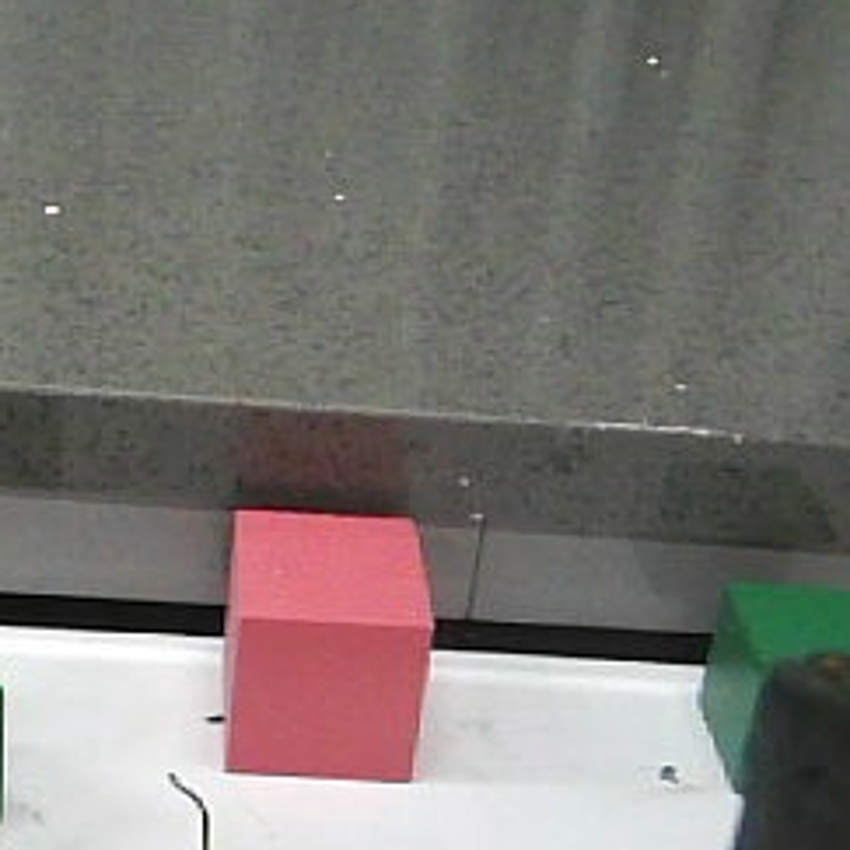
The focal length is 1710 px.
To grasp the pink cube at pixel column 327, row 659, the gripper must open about 0.060 m.
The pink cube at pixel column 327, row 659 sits 0.516 m from the camera.
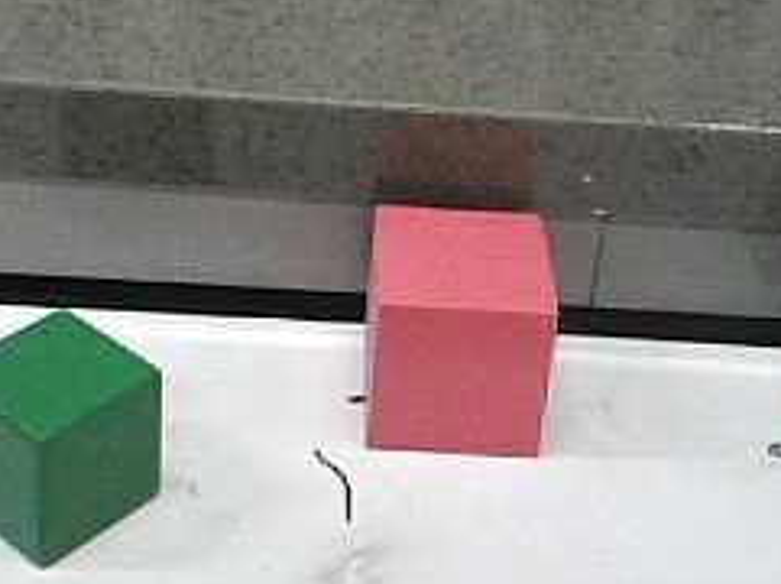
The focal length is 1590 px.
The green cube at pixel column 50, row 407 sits 0.473 m from the camera.
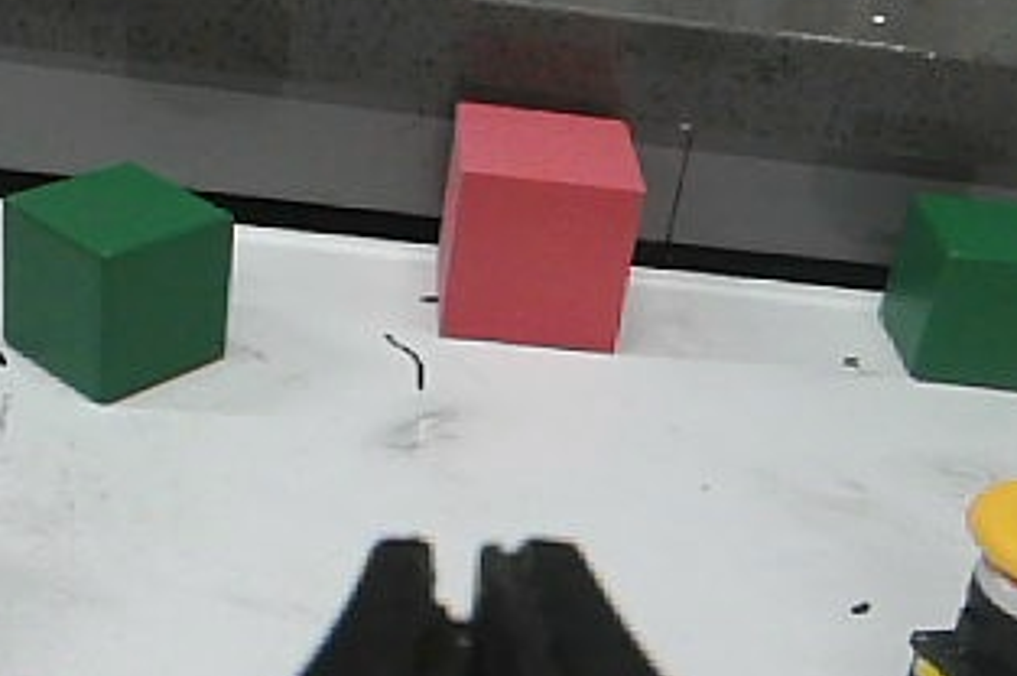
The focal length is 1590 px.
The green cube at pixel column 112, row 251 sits 0.441 m from the camera.
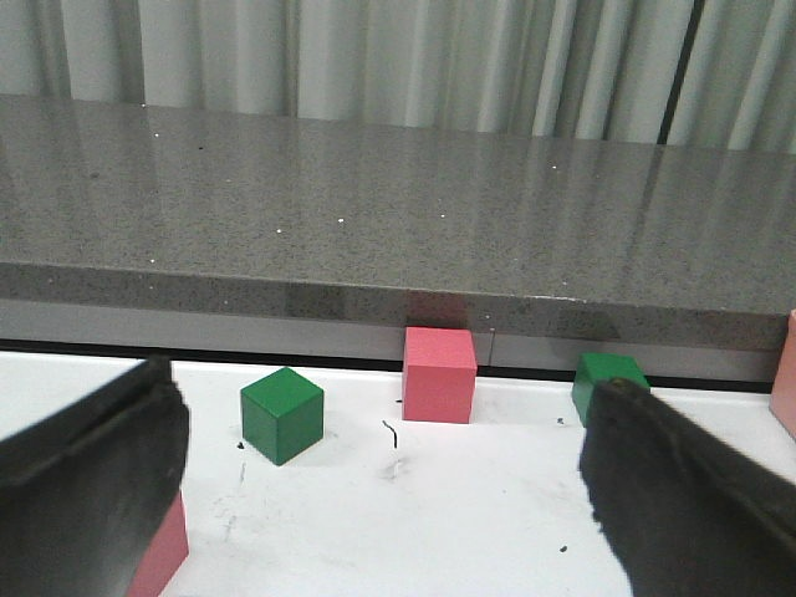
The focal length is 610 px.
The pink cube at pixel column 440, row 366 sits 0.512 m from the camera.
